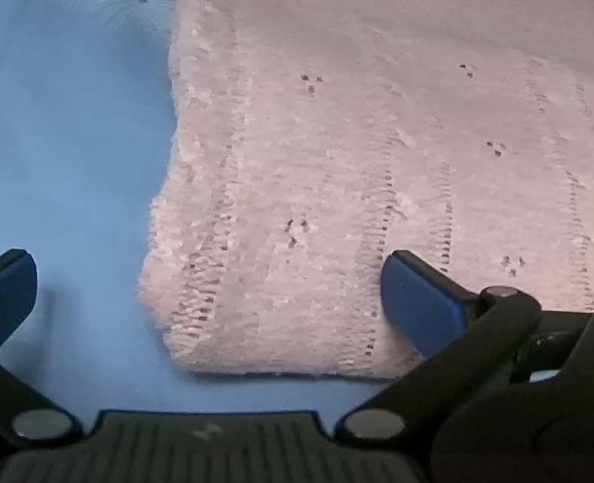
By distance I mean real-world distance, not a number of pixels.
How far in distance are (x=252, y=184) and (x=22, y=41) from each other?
14.1 centimetres

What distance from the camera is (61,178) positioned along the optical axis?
0.616 feet

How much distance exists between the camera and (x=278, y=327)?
15.1 cm

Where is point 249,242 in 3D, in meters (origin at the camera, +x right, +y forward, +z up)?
(-0.012, 0.148, 0.000)

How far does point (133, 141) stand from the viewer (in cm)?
20.0

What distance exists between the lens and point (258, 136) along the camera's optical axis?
16.2 centimetres

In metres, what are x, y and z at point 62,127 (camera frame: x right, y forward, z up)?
(-0.089, 0.197, 0.042)

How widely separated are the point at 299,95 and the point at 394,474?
0.137m

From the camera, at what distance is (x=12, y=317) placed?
0.120 m

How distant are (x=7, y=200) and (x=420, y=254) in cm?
13.9

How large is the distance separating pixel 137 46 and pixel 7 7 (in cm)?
7.1

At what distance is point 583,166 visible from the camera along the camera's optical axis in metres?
0.197

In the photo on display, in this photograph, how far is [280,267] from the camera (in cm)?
15.1

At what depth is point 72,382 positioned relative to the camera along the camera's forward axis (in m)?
0.155

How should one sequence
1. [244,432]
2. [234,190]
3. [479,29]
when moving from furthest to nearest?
[479,29], [234,190], [244,432]

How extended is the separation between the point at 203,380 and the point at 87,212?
2.78 inches

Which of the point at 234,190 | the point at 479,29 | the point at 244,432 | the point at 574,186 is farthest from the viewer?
the point at 479,29

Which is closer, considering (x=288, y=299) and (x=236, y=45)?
(x=288, y=299)

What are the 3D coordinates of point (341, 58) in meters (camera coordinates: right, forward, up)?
(0.017, 0.197, 0.066)

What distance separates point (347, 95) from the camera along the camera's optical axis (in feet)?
0.597

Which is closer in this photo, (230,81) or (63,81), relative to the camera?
(230,81)

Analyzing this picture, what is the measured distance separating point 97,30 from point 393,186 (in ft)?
0.491
